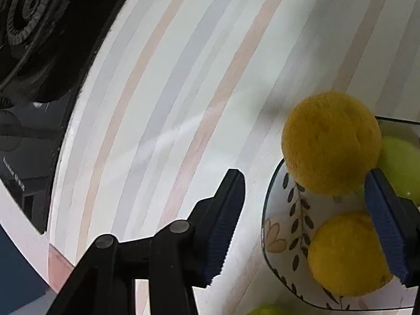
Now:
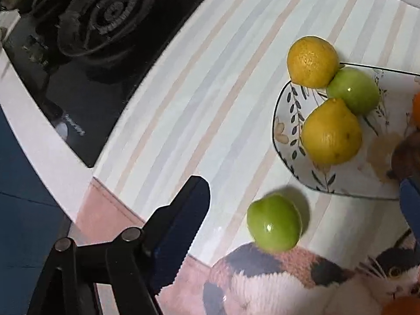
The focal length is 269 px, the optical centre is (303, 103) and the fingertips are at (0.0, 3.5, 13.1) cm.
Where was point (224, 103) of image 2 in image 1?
[185, 160]
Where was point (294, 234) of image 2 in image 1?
out of view
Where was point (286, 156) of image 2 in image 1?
[285, 272]
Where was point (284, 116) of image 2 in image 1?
[280, 211]
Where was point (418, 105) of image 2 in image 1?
out of view
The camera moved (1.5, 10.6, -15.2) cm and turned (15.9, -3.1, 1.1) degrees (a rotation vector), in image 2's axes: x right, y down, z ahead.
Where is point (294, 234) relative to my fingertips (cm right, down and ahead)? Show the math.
Same point in image 1: out of view, so can't triangulate
Estimated depth ≈ 23.7 cm
Right of the camera ≈ -0.8 cm
Down from the camera ≈ 12.5 cm
From the fingertips = (right, down, depth) - fingertips = (-0.8, 12.5, 23.7) - (0.0, 3.5, 13.1) = (-0.8, 9.0, 10.6) cm
Is that point where the fingertips would close? no
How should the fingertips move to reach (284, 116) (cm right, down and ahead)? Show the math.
Same point in image 1: (280, 211)
Lens distortion: small
With the camera's turn undone = (280, 211) rotated by (-15.9, 3.1, -1.1) degrees = (295, 311)
Disparity in y = 311 - 116 = 195 px
Pixels from centre = 311 - 103 = 208 px
Depth = (focal length * move down - pixels from centre * move ahead) / disparity = (269 * 10.6 - 208 * (-15.2)) / 195 = (2851.4 - (-3161.6)) / 195 = 6013 / 195 = 30.8 cm
Right of the camera = (x - centre x) * depth / focal length = (284 - 303) * 30.8 / 269 = -2.2 cm
Down from the camera = (y - centre y) * depth / focal length = (116 - 103) * 30.8 / 269 = 1.5 cm
From the fingertips = (right, down, depth) - fingertips = (-2.2, 1.5, 30.8) - (0.0, 3.5, 13.1) = (-2.2, -2.0, 17.7) cm
Is that point where the fingertips would close? no
